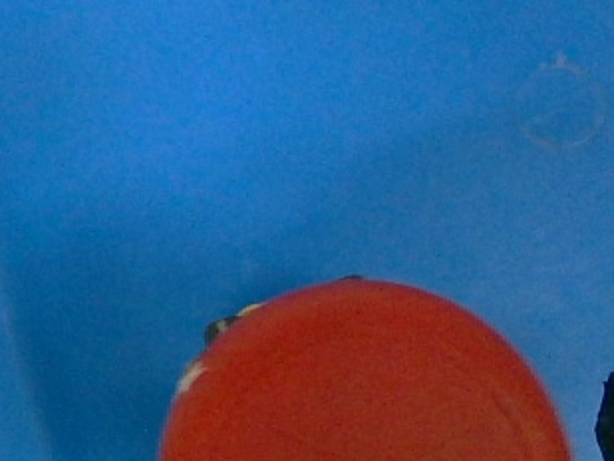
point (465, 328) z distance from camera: 3.1 inches.
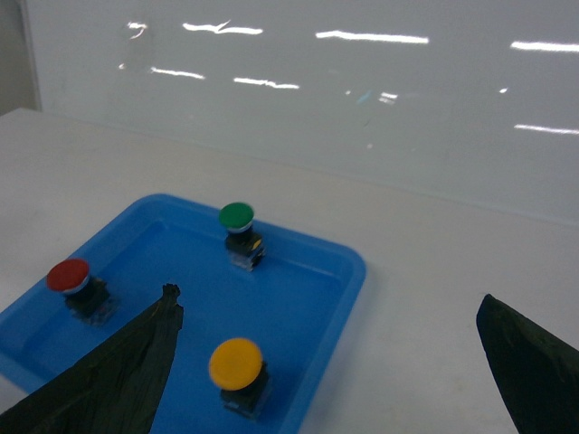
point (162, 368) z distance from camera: 3.5 inches.
